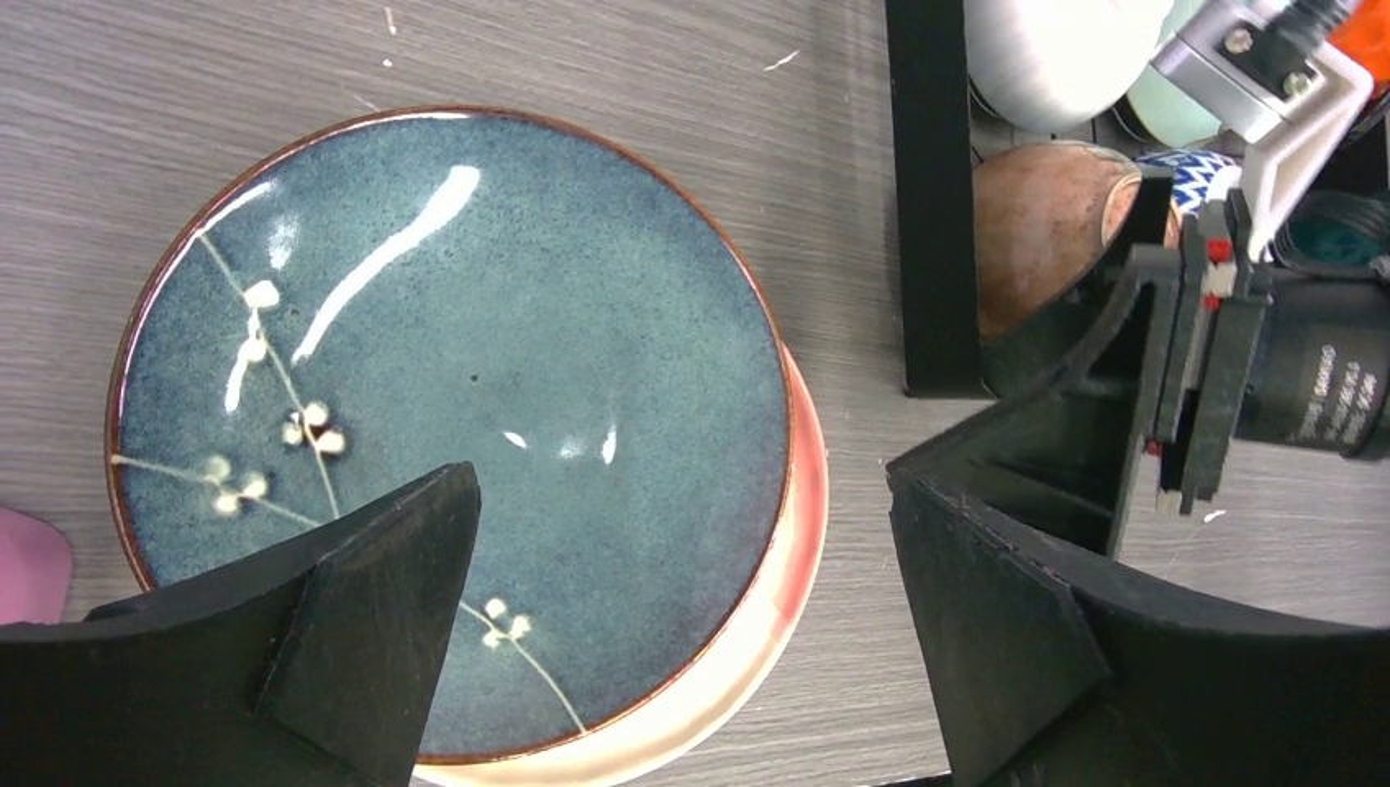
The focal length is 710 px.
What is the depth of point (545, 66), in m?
0.309
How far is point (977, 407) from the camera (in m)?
0.414
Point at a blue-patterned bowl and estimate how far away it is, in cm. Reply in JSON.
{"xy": [451, 291], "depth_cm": 24.2}
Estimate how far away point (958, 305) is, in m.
0.330
